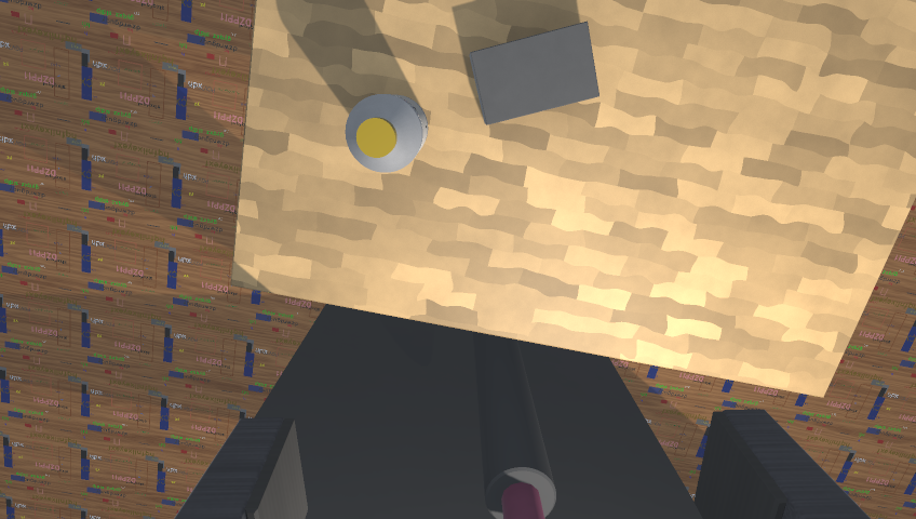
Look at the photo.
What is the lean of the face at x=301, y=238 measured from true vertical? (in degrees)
90
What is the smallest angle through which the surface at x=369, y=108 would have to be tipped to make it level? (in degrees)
57
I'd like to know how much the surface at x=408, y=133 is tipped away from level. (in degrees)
57
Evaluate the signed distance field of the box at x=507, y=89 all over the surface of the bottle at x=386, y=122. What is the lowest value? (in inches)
2.2
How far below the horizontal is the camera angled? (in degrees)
73
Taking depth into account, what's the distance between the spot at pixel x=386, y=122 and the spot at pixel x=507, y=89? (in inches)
6.0
